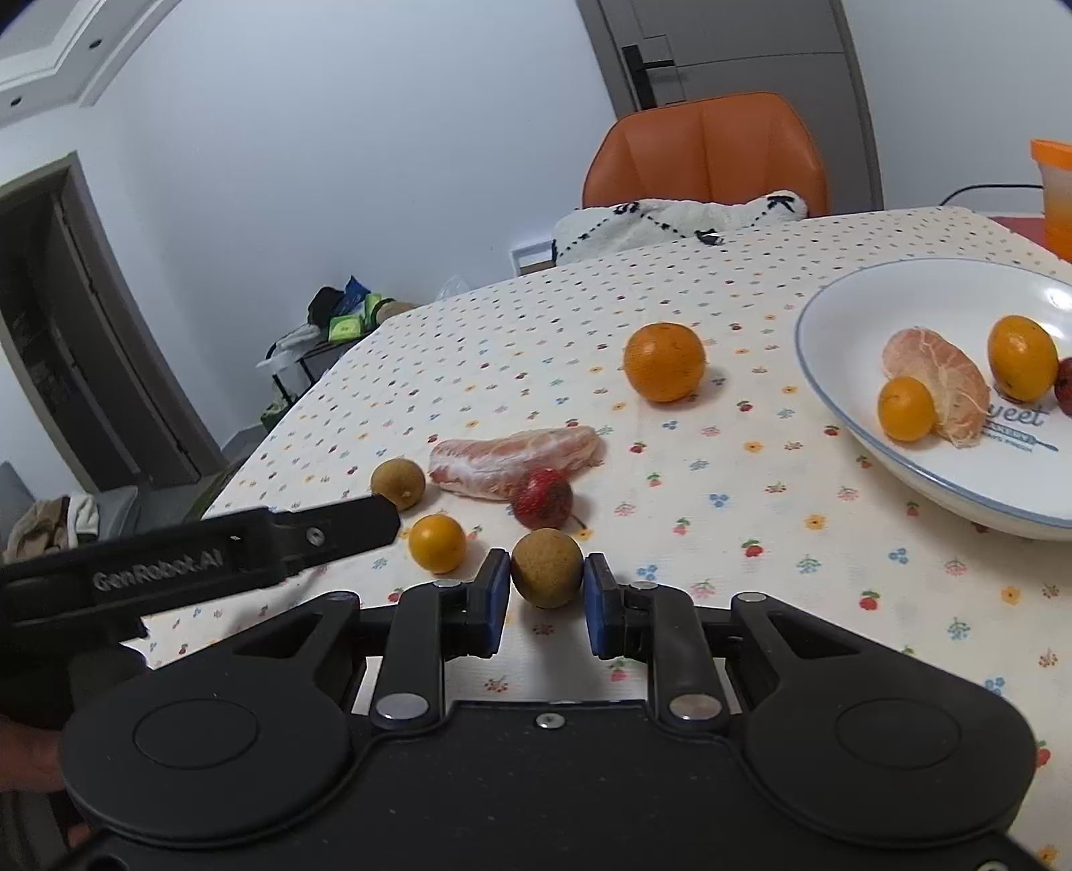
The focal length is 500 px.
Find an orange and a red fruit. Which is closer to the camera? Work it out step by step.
Orange: pixel (664, 361), depth ≈ 22.9 cm
Red fruit: pixel (541, 500), depth ≈ 19.0 cm
Depths: 19.0 < 22.9
Answer: red fruit
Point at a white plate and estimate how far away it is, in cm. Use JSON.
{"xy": [839, 333], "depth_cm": 20.1}
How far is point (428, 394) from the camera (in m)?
0.350
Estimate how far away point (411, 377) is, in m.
0.388
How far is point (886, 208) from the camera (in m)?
1.317
